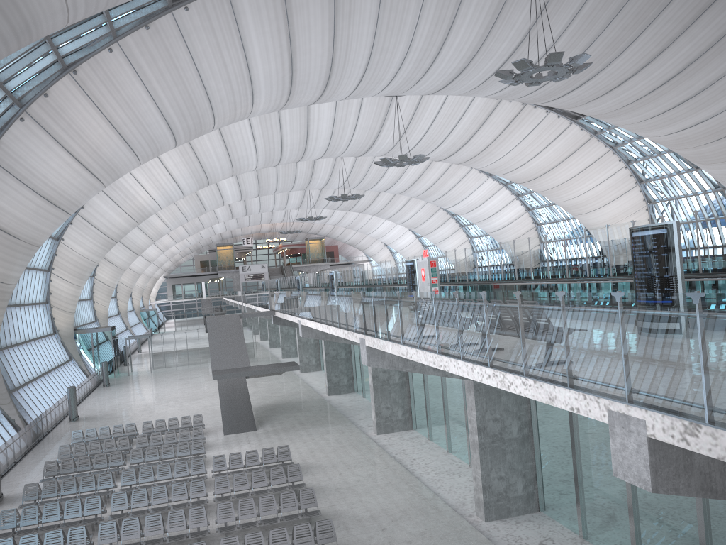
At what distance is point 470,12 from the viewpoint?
29.3 meters

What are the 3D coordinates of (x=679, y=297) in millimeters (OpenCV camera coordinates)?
(2609, 207, 5182)

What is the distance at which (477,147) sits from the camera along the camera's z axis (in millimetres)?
52781

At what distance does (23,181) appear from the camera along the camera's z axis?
2622 centimetres

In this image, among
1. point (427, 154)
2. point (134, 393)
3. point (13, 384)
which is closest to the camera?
point (13, 384)

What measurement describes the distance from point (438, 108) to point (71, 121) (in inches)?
1135

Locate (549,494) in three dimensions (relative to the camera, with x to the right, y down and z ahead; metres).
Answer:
(4.73, 5.64, 15.96)

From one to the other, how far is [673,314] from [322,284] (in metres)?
47.8

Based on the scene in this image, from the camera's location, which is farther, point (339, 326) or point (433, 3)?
point (433, 3)

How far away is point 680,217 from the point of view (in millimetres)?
13414

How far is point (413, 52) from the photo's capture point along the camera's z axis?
31174 millimetres

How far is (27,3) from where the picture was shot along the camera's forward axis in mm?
13127

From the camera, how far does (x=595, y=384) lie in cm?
640

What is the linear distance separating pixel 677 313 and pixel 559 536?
1148cm

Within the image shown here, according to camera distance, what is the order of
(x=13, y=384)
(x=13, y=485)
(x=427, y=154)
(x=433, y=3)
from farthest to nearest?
(x=427, y=154), (x=13, y=384), (x=433, y=3), (x=13, y=485)

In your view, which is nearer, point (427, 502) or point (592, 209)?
point (427, 502)

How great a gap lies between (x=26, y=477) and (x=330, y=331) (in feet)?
44.4

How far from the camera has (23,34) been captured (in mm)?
14384

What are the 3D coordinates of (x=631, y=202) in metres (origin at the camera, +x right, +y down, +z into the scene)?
(23.50, -6.12, 55.07)

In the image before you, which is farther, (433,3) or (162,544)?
(433,3)

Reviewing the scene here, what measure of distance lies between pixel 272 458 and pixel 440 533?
8.16m

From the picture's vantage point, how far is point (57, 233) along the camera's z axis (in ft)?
138

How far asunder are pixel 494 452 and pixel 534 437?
117 centimetres
